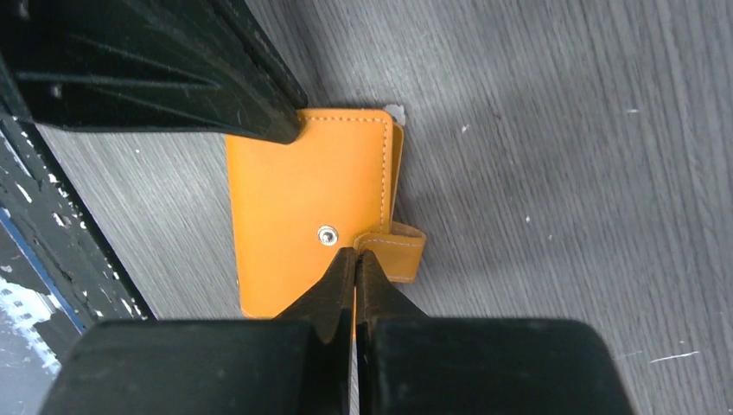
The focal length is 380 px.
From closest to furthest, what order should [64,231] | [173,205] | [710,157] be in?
[710,157] → [173,205] → [64,231]

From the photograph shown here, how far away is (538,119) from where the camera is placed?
0.136 metres

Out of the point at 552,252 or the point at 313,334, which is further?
the point at 552,252

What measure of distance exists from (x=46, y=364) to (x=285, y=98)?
31.4 centimetres

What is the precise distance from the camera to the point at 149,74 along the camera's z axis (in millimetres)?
106

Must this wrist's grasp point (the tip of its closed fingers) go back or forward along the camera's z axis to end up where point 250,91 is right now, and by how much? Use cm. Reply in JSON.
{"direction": "back", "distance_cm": 3.4}

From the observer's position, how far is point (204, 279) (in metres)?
0.212

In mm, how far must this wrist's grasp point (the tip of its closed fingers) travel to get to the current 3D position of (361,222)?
14

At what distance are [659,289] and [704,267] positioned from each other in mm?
16

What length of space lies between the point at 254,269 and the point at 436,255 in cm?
8.3

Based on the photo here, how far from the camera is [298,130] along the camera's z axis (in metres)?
0.139

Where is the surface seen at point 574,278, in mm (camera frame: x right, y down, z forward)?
(88, 27, 153)

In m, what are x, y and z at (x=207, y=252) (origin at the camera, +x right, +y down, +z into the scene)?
(-0.085, 0.022, 0.204)

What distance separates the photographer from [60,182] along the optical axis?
21.5 centimetres

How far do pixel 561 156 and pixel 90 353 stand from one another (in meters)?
0.147

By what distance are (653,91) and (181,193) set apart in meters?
0.205

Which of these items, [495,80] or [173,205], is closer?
[495,80]

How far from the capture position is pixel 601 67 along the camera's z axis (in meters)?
0.124

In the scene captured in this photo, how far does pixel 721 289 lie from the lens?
139mm

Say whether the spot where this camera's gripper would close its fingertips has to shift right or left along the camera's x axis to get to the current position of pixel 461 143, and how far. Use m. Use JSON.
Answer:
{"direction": "right", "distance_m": 0.042}

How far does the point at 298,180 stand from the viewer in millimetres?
151

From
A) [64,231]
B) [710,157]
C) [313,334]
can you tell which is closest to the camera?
[313,334]

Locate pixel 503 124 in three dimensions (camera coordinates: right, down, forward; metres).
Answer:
(0.053, -0.033, 0.139)

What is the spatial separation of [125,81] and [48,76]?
0.055 feet

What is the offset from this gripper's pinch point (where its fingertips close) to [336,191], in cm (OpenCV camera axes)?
(-0.7, -2.6, -0.1)

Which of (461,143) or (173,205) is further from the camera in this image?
(173,205)

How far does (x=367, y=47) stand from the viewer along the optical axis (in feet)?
0.467
